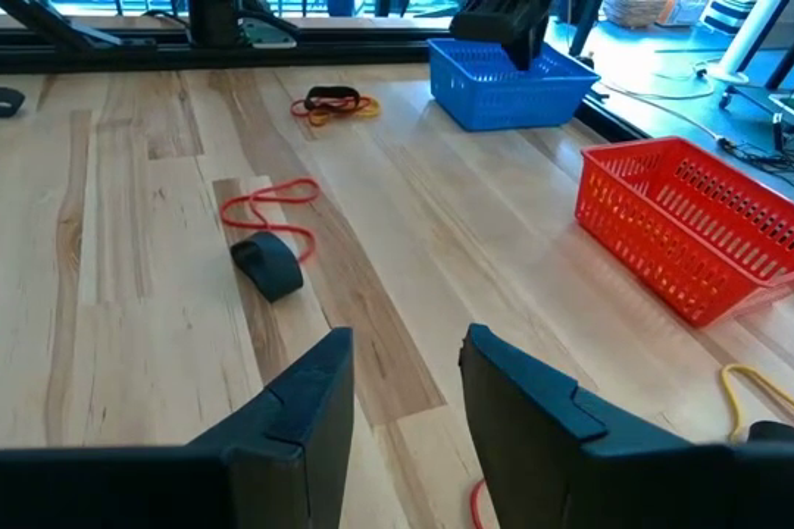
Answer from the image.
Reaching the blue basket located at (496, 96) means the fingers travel 109mm to the right, 49mm up and 387mm forward.
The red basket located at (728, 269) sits 257mm from the gripper's fingertips.
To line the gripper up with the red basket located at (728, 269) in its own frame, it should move 197mm to the right and 42mm down.
